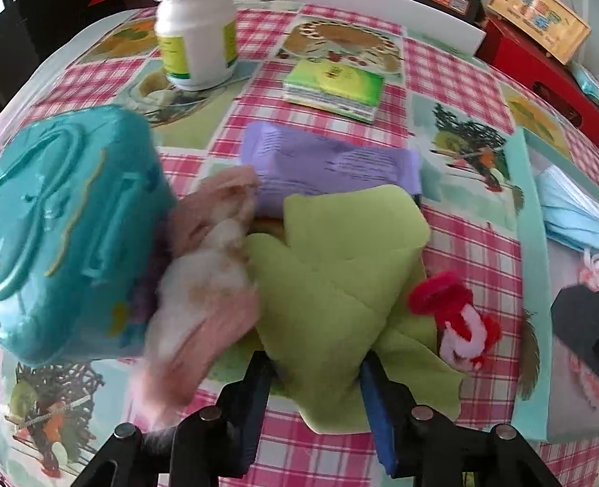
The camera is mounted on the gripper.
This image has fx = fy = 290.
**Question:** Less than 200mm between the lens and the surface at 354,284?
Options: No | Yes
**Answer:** Yes

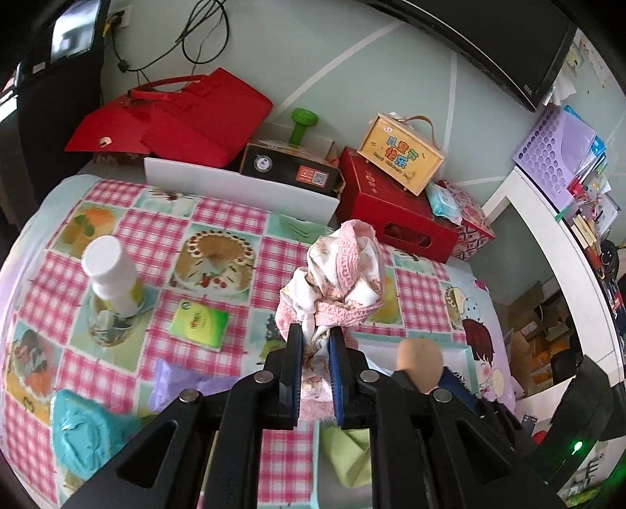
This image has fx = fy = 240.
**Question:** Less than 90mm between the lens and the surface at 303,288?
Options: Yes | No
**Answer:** No

